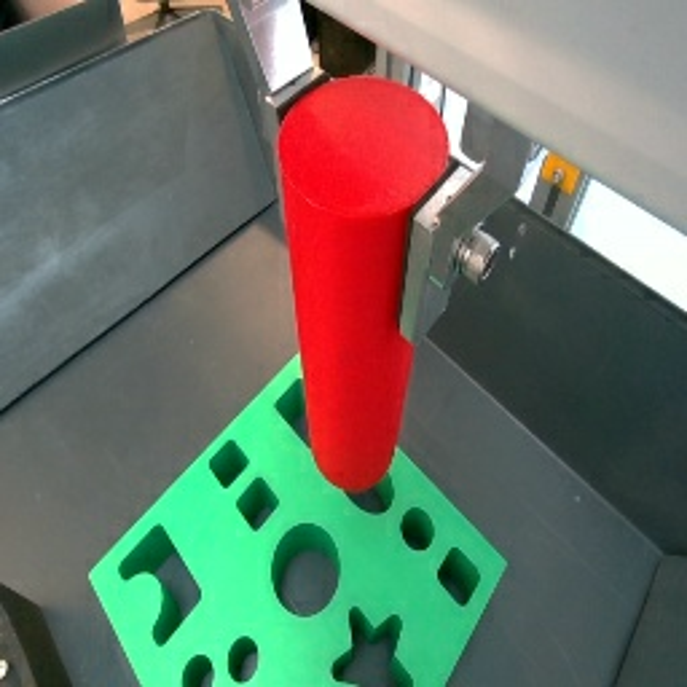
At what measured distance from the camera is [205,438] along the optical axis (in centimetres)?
42.0

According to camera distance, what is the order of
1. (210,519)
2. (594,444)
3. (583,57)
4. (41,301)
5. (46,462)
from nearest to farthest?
(583,57), (210,519), (594,444), (46,462), (41,301)

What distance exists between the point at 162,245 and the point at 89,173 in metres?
0.10

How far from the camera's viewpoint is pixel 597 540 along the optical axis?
377mm

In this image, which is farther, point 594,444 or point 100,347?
point 100,347

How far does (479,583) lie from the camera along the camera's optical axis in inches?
12.26

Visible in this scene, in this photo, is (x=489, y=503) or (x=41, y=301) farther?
(x=41, y=301)

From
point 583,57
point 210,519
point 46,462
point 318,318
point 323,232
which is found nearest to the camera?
point 583,57

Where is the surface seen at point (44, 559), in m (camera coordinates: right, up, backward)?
(-0.256, -0.143, -0.364)

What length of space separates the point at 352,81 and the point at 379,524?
10.45 inches

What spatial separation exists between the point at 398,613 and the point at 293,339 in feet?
0.82

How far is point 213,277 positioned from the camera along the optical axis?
52.4cm

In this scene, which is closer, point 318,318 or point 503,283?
point 318,318

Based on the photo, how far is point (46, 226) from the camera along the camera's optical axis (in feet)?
1.50

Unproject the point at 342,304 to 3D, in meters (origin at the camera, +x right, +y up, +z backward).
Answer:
(0.002, 0.009, -0.128)

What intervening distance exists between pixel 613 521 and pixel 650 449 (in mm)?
71

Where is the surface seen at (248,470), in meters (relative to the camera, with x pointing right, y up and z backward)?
(-0.074, -0.081, -0.353)

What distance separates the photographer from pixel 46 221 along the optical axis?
0.46 metres

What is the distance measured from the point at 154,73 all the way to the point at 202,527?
0.42 m

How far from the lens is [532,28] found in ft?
0.21

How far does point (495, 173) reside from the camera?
0.329ft

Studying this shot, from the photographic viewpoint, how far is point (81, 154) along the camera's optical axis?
18.70 inches

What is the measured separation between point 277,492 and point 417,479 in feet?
0.38
